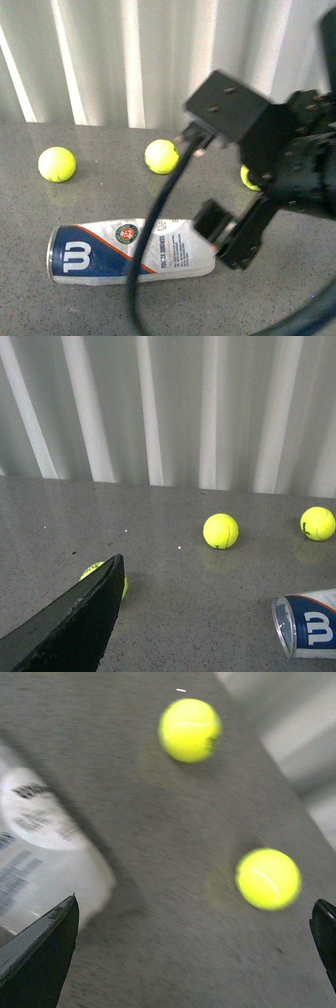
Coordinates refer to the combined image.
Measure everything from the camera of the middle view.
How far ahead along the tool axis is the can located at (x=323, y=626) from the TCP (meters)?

The can located at (x=323, y=626): 0.143m.

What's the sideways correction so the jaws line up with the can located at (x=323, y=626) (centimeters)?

Roughly 13.0cm right for the can located at (x=323, y=626).

